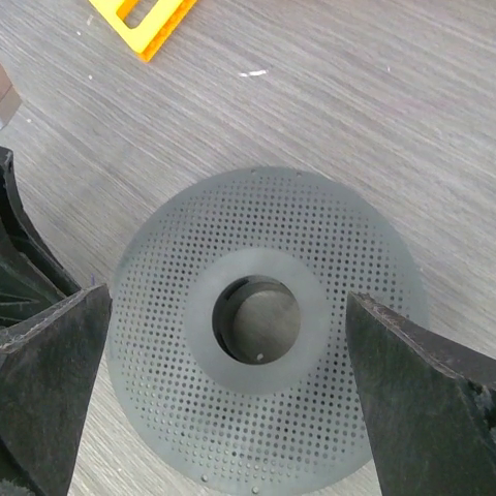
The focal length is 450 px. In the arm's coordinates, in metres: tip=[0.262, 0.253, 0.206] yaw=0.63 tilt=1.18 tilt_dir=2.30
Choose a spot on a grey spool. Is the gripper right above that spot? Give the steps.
Grey spool: pixel (254, 424)
Going straight down, the gripper lands at: (286, 345)
Gap right in the picture: about -0.012 m
Gap up in the picture: about -0.049 m
Picture right, in the arm's axes = (cos(yaw), sin(yaw)) = (cos(0.63), sin(0.63)) = (0.808, 0.589)
Picture up, in the arm's axes = (-sin(yaw), cos(yaw)) = (-0.589, 0.808)
Move = gap right * picture right + gap up * picture up = -0.012 * (0.808, 0.589) + (-0.049) * (-0.589, 0.808) = (0.019, -0.047) m
Target = tip + move = (0.262, 0.253) + (0.019, -0.047) = (0.281, 0.206) m
Distance to move = sqrt(0.019^2 + (-0.047)^2) = 0.051 m
Lined up (within 0.02 m)? 0.051 >= 0.02, so no
